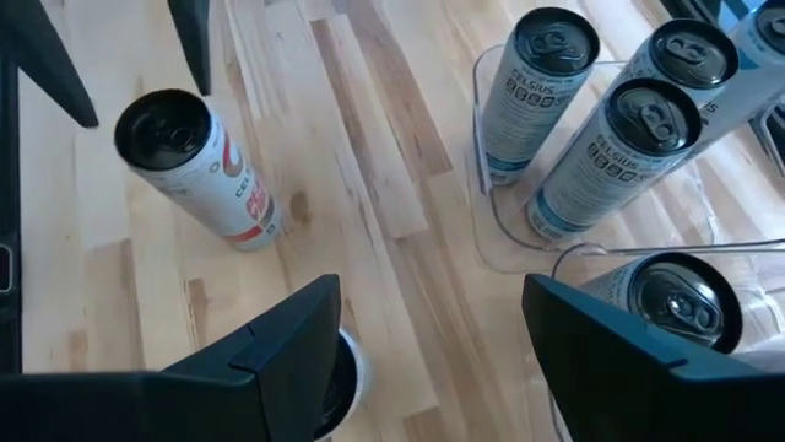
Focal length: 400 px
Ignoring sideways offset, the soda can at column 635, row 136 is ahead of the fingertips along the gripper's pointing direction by 13.0 centimetres.
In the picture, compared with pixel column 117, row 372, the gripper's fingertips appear higher.
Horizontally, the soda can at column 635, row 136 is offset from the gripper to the right.
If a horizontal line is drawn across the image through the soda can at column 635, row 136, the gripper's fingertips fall below it.
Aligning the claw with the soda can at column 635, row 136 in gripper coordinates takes 12.2 centimetres right and 2.2 centimetres up.
